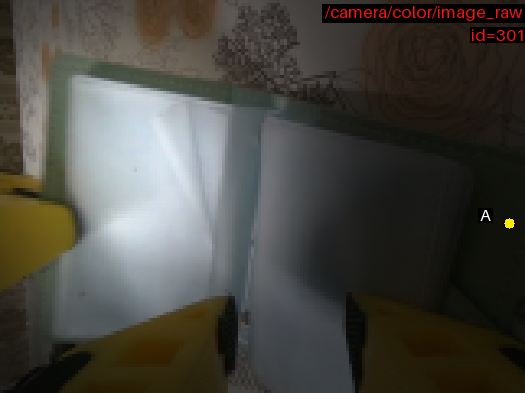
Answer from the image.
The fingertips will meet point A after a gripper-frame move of 4.6 cm right, 3.2 cm up and 0.7 cm back.
